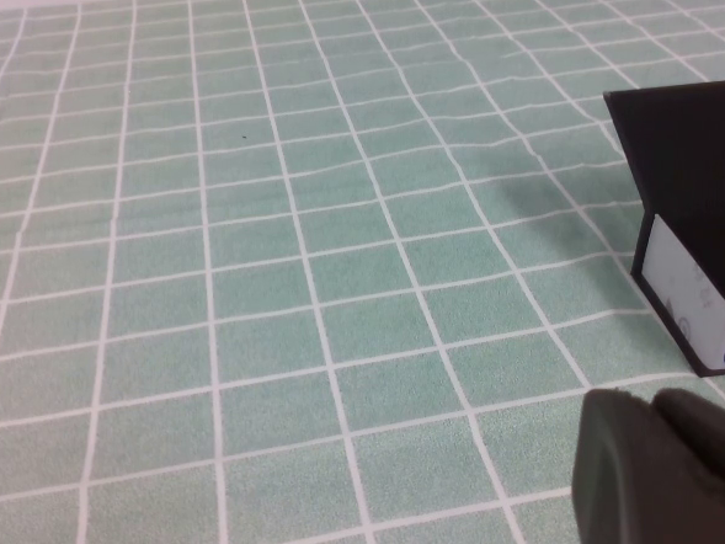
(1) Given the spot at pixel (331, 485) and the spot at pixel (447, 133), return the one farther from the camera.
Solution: the spot at pixel (447, 133)
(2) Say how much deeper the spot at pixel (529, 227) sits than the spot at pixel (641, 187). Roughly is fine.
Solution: about 5 cm
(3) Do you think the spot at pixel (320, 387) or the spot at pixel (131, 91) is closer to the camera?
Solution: the spot at pixel (320, 387)
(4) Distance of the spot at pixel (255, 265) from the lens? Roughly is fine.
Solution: about 38 cm
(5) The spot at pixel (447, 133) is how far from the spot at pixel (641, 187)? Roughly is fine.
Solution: about 16 cm
